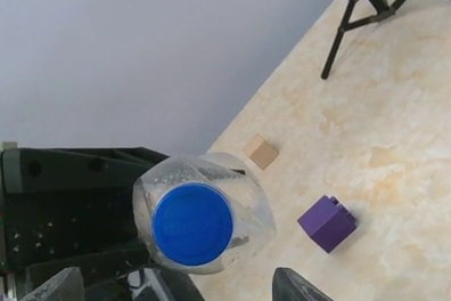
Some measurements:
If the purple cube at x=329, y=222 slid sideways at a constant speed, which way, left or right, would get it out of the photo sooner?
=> Right.
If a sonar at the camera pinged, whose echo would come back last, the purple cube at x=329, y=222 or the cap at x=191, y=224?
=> The purple cube.
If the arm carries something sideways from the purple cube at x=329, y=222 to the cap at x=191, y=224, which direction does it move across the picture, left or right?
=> Left.
